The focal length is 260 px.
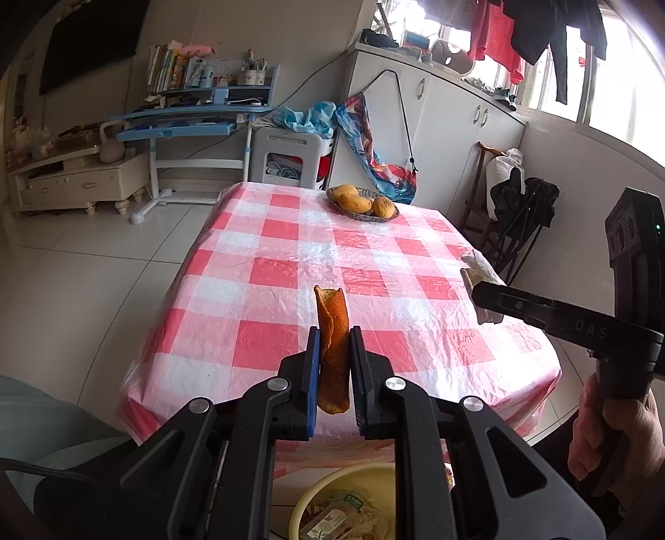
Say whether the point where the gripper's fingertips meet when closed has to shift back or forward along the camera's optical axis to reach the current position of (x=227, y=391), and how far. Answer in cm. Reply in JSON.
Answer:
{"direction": "forward", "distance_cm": 3.5}

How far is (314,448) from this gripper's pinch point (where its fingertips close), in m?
0.114

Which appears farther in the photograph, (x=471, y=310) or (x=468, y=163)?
(x=468, y=163)

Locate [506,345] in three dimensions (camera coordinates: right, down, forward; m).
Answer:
(0.220, 0.095, 0.257)

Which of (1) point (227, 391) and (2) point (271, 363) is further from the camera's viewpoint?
(2) point (271, 363)

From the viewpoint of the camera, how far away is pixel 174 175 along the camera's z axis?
131.2cm

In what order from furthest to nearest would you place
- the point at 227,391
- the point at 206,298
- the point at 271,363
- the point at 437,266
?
1. the point at 437,266
2. the point at 206,298
3. the point at 271,363
4. the point at 227,391

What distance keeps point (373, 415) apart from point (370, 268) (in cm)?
28.3

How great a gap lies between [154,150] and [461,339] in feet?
5.103

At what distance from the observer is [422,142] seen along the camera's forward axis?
1187mm

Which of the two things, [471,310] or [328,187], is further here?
[328,187]

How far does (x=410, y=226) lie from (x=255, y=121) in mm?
1005

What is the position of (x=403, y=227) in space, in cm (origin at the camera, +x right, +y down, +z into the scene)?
(14.1, -8.3, 47.9)

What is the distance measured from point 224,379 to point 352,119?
1207 millimetres

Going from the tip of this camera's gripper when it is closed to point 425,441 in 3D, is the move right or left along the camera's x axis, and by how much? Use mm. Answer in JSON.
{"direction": "right", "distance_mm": 24}

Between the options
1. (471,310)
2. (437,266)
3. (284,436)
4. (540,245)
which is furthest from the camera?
(540,245)

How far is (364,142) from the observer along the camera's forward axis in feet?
3.694

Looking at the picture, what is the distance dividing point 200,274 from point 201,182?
1400mm

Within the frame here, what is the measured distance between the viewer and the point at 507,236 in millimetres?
1198

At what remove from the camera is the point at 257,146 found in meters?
1.120

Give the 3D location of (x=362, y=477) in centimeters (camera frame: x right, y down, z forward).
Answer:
(4.9, 32.3, 30.0)

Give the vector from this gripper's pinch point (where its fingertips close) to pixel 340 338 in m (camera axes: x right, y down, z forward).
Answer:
(0.004, -0.004, -0.019)

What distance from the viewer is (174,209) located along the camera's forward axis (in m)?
1.221

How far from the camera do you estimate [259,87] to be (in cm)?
102.1

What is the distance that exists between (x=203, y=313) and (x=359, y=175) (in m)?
1.198

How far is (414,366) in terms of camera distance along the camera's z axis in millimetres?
222

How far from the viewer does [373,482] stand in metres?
0.318
